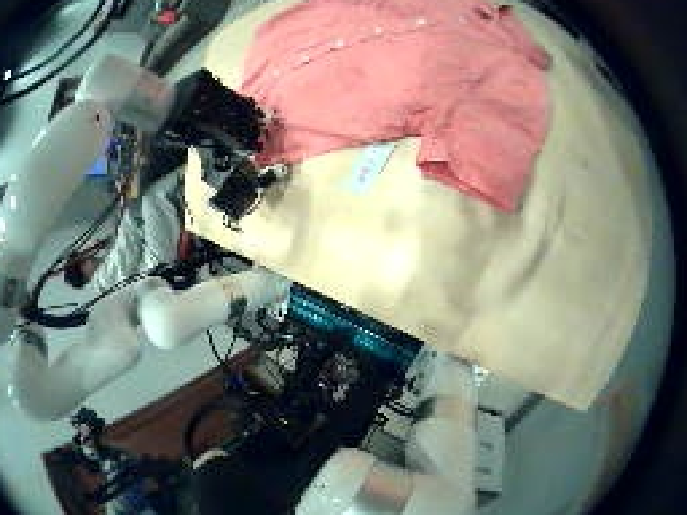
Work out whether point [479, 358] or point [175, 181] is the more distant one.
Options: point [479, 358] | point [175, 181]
point [175, 181]
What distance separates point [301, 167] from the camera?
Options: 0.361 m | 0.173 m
0.361 m
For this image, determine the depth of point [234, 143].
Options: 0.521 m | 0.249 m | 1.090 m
0.249 m
